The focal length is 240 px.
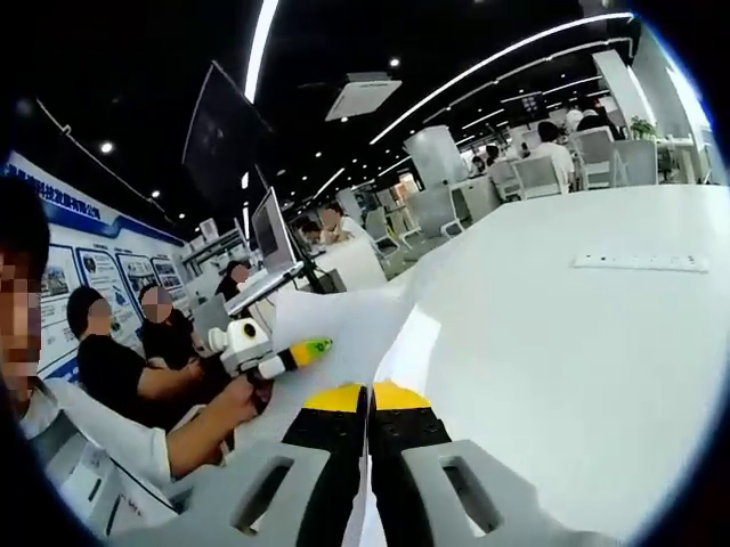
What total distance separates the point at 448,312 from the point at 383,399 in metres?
0.305

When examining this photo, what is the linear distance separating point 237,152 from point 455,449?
0.831 m

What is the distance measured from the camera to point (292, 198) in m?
5.328

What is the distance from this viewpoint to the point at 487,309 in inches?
12.98

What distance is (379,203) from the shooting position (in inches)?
205.49

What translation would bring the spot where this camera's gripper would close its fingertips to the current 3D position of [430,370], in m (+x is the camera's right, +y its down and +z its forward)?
(0.068, 0.060, 0.144)

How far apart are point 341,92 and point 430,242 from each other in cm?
220.3

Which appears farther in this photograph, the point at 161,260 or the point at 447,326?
the point at 161,260

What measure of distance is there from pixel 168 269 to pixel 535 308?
4.514m

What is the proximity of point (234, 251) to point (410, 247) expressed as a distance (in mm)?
3886

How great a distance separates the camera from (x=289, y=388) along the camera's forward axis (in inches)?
14.07

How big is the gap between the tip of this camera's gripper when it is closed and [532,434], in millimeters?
143

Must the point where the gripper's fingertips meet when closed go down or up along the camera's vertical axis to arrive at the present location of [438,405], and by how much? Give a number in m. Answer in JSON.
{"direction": "down", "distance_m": 0.077}

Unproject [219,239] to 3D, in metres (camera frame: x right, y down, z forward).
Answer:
(-2.925, -0.750, 4.134)

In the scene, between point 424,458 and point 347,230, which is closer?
point 424,458

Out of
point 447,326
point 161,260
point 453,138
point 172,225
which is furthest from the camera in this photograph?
point 453,138

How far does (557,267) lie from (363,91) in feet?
10.831

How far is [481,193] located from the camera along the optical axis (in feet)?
9.986

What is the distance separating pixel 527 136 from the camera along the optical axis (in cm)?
192.7

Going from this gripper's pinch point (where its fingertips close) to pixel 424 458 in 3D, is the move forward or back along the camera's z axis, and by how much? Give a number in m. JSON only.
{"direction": "back", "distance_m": 0.062}

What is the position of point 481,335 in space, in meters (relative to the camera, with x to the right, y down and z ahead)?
(0.153, 0.077, 0.283)

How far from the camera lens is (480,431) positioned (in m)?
0.160

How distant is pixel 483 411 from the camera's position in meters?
0.179

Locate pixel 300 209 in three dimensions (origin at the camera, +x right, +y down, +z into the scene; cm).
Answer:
(-155.1, -162.7, 542.1)

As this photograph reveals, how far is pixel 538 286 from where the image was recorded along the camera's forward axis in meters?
0.304

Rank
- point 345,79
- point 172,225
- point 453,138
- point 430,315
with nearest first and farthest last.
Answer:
point 430,315
point 345,79
point 172,225
point 453,138
